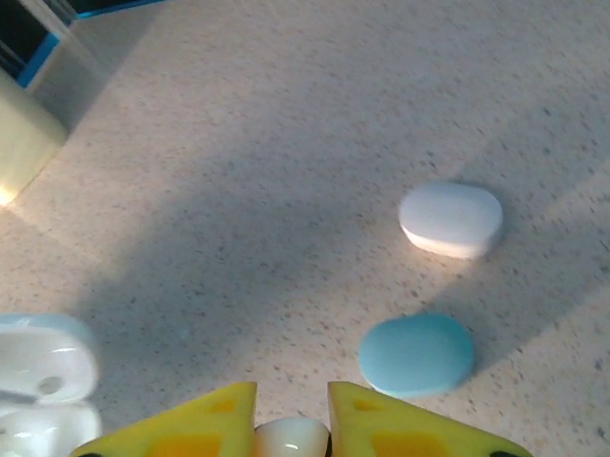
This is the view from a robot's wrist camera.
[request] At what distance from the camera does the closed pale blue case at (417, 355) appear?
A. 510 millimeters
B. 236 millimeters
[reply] B
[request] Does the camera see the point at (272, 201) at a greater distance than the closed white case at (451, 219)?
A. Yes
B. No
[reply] A
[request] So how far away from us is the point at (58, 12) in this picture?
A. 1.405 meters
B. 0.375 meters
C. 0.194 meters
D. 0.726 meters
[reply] D
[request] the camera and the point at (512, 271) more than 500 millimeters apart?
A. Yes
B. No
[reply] B
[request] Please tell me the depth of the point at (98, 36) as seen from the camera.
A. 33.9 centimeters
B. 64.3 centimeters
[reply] B
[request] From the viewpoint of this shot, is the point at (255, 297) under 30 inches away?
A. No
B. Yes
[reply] B
